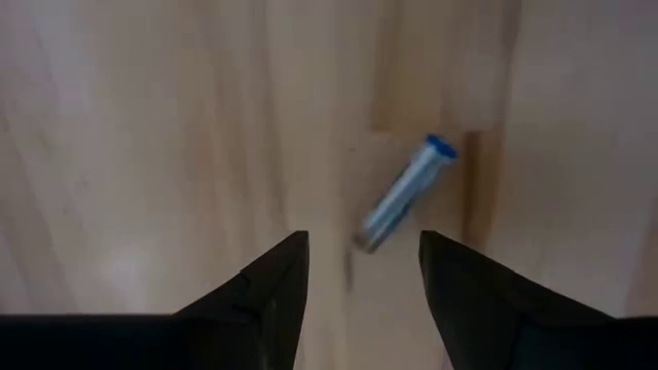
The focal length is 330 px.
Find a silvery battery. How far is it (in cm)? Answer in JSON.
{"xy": [435, 155], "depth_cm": 9.6}
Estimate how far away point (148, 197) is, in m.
0.126
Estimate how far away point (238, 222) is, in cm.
12.2
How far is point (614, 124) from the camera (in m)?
0.088
